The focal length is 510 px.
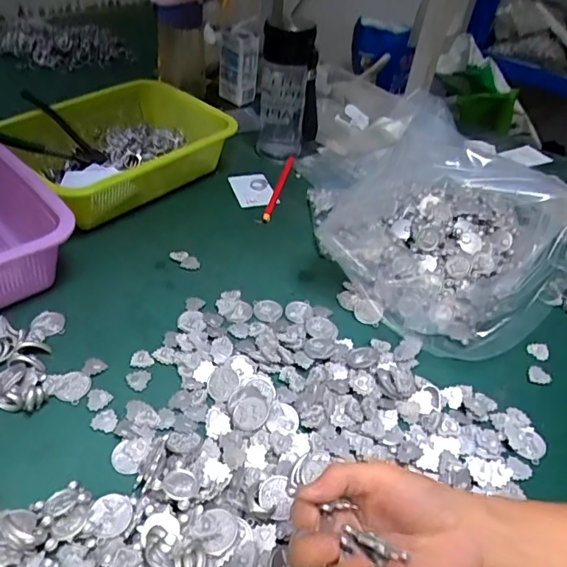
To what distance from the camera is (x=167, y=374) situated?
448 mm

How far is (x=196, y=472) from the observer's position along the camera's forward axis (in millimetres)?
377

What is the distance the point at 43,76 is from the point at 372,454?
0.89 meters

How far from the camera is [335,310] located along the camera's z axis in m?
0.53

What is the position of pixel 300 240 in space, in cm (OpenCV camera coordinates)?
(2.1, -5.3, 62.1)

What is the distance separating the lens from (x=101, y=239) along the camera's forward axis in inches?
23.49

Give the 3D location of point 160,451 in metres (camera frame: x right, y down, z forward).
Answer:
(-0.091, 0.124, 0.373)

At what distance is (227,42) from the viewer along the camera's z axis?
2.831 ft

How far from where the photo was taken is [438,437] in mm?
416

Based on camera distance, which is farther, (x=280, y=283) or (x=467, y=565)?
(x=280, y=283)

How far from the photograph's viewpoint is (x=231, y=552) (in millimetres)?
330

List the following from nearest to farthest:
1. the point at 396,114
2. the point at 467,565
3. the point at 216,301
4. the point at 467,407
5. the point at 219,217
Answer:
the point at 467,565
the point at 467,407
the point at 216,301
the point at 219,217
the point at 396,114

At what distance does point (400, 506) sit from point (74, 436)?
256 mm

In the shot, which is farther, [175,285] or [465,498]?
[175,285]

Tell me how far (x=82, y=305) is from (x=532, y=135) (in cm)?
186.4

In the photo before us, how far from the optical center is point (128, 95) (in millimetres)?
746

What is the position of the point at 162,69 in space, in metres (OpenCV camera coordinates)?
(-0.203, -0.358, 0.848)

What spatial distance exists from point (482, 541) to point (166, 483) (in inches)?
8.17

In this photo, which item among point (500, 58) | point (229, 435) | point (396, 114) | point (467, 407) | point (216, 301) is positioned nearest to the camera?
point (229, 435)

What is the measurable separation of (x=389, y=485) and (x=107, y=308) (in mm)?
336

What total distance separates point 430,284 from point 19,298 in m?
0.41

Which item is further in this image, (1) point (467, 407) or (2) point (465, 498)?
(1) point (467, 407)

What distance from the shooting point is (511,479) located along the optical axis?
400mm
